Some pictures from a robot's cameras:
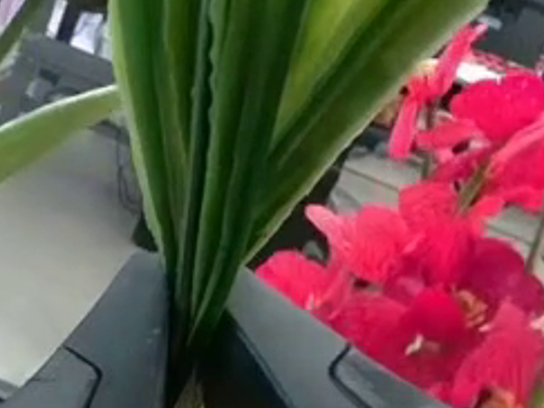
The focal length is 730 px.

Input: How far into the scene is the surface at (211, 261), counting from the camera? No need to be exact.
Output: 0.09 meters
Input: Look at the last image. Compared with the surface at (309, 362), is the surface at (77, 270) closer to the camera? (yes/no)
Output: no
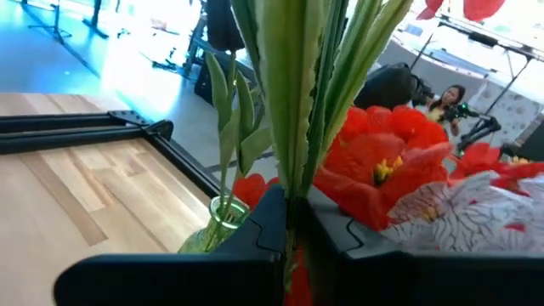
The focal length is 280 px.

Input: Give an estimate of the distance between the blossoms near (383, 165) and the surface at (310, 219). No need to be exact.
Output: 0.05 meters
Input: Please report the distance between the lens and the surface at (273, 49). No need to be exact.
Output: 0.08 meters
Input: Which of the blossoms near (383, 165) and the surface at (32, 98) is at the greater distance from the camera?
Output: the surface at (32, 98)
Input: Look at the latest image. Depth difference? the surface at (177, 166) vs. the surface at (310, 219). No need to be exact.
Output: 0.45 meters
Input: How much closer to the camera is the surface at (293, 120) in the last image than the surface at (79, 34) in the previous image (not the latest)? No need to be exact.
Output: 2.78 meters
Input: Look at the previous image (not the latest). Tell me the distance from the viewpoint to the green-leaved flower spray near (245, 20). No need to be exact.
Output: 0.08 meters
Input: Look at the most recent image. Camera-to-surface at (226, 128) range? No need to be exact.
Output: 0.24 meters
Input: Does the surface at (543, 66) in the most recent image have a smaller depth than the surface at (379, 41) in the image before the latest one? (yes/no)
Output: no
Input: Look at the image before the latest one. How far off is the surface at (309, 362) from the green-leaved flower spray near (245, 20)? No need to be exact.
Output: 0.04 meters
